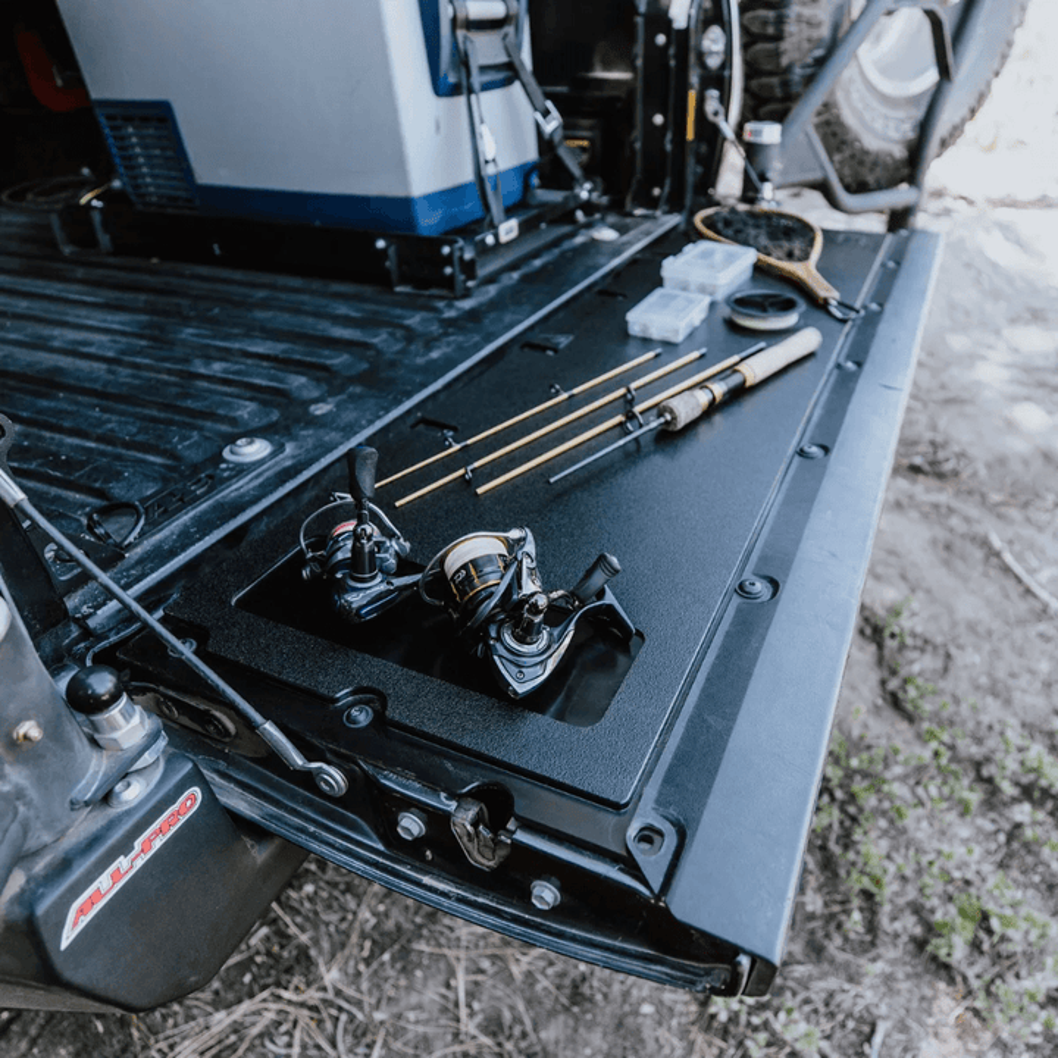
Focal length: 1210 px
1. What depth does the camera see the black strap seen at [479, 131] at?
1291mm
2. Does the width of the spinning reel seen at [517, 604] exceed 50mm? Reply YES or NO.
YES
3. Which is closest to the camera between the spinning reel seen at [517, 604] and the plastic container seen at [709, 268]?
The spinning reel
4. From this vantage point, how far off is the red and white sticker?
694mm
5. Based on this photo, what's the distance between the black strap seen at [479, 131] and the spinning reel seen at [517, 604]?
713mm
